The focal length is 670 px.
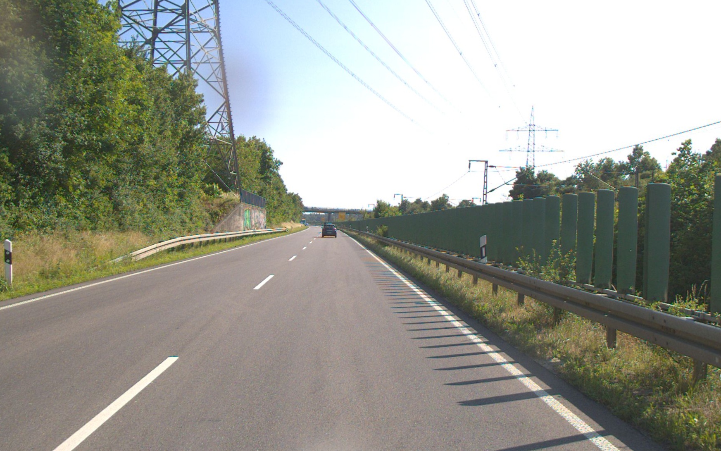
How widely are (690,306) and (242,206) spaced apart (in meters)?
46.5

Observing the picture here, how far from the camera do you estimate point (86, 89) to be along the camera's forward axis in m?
22.8

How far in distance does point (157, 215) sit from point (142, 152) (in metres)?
5.56

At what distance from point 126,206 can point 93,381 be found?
85.4 feet

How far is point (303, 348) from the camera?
8.36 metres

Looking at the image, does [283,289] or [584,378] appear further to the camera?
[283,289]

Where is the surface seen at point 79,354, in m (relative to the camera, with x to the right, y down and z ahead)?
(-3.20, 1.40, 7.57)

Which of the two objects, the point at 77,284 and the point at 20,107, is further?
the point at 20,107

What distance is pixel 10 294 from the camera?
41.8 feet

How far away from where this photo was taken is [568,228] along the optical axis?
32.1 feet

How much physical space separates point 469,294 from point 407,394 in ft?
29.1

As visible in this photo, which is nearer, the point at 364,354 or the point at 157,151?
the point at 364,354

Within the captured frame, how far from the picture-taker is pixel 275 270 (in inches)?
849

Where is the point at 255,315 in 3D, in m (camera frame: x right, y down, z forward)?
(-1.75, 1.43, 11.09)

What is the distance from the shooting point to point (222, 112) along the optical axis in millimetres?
64383

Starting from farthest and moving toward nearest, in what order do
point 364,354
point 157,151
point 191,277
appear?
1. point 157,151
2. point 191,277
3. point 364,354

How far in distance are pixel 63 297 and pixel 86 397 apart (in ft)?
26.0

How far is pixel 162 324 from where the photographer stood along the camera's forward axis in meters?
9.94

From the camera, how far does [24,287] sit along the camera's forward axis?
45.0 ft

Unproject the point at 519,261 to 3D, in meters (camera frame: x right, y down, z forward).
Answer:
(2.95, 0.64, 12.42)

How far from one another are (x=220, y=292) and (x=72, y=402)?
9.19 metres

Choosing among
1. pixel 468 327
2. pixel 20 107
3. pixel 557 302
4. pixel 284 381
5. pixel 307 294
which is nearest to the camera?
pixel 284 381

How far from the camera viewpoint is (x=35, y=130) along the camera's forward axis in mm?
21072
